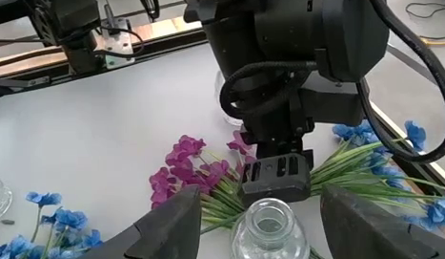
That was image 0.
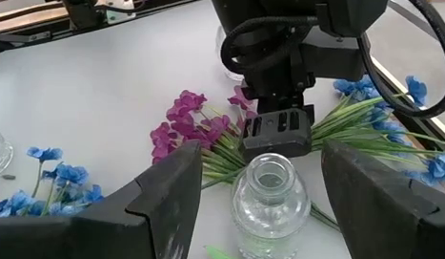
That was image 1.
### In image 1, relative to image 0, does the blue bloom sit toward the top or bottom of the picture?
top

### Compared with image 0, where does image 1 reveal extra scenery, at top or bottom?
bottom

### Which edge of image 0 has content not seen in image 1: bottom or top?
top

